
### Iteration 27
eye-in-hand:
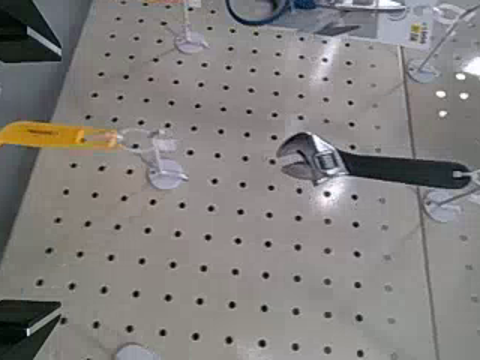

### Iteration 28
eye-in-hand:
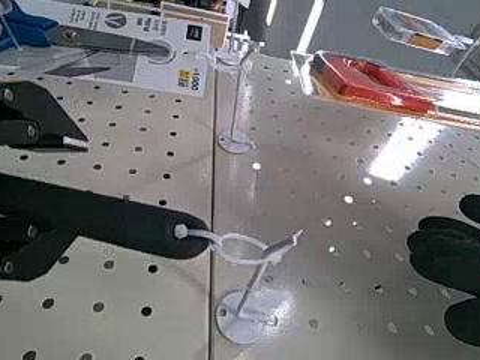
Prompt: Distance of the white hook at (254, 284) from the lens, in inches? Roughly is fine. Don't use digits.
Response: Six inches.

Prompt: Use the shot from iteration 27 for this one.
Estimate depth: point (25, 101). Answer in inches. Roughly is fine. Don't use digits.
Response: Fifteen inches.

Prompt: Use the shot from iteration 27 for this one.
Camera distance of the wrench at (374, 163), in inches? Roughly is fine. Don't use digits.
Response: Ten inches.

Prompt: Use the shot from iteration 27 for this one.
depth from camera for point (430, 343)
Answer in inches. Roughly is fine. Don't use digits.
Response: Twelve inches.

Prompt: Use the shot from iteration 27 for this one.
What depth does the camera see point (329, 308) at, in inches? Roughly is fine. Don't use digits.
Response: Twelve inches.

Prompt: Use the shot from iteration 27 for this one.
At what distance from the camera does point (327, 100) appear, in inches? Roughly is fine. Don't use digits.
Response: Fifteen inches.

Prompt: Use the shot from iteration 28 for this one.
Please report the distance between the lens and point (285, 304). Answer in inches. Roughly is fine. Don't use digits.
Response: Nine inches.

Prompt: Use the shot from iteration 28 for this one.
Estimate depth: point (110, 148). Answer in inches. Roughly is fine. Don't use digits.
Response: Eleven inches.

